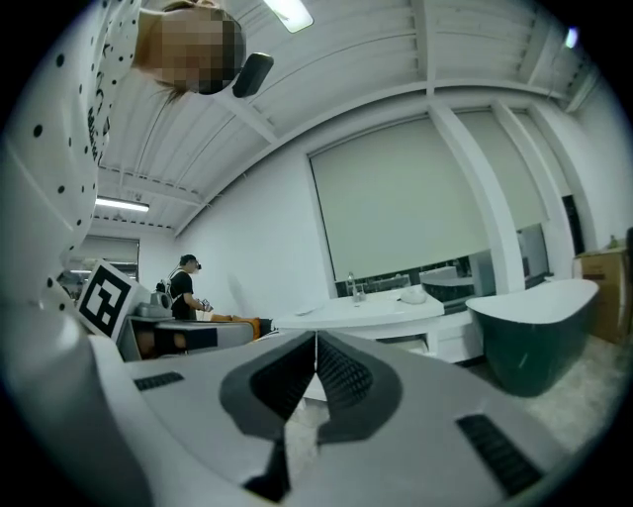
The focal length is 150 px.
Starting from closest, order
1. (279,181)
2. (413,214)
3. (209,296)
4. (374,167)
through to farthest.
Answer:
(413,214) → (374,167) → (279,181) → (209,296)

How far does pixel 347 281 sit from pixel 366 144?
4.761 ft

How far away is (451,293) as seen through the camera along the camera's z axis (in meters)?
1.42

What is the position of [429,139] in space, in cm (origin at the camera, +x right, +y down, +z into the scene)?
(111.0, -117.2, 104.8)

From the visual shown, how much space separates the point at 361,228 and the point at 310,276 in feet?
2.10

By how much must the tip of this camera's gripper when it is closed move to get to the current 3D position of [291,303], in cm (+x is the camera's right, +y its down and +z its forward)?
(-24.9, 39.2, 127.6)

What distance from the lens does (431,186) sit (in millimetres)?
1065

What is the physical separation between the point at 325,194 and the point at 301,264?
2.521 ft

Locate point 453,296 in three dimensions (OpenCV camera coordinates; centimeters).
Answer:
(161.1, 47.2, 139.0)

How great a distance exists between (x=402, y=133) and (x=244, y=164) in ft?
6.11

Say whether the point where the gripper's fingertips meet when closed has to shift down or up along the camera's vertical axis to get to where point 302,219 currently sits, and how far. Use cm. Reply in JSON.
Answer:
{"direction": "up", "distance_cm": 40.8}

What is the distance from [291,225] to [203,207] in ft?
6.39

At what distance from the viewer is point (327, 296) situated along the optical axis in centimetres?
124.1

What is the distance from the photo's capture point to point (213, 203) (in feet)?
6.99

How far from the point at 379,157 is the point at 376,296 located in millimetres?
1306

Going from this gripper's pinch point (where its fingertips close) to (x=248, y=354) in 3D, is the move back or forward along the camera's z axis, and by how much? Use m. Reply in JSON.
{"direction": "back", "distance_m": 0.039}

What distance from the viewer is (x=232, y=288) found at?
176.5cm

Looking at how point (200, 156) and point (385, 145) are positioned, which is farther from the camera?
point (200, 156)

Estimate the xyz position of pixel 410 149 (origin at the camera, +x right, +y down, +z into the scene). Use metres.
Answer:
(0.905, -1.052, 1.133)

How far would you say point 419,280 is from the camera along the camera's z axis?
1.13m

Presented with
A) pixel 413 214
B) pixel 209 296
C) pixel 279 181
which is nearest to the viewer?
pixel 413 214

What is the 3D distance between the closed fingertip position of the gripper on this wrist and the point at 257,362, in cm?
5.2

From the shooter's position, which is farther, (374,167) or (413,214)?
(374,167)

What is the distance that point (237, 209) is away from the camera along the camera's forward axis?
1.81 metres

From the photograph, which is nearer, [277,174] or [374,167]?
[374,167]

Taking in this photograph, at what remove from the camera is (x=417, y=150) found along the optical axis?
1.10m

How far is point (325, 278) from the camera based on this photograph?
49.55 inches
